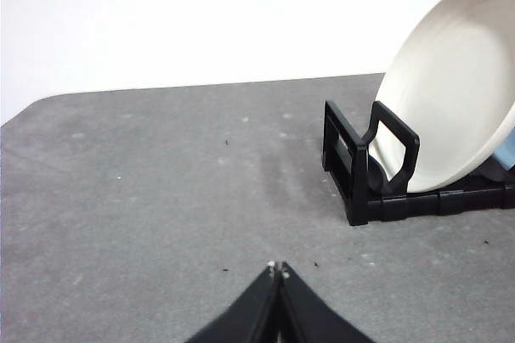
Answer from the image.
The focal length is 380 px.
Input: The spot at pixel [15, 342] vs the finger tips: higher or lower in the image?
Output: The spot at pixel [15, 342] is lower in the image.
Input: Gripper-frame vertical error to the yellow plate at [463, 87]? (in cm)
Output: It's 4.2 centimeters up in the gripper's frame.
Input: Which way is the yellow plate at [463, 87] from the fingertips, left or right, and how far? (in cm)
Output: About 17.0 centimeters right, I think.
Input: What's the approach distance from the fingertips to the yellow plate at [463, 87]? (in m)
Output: The yellow plate at [463, 87]: 0.254 meters.
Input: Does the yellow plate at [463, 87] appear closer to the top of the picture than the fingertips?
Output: Yes.
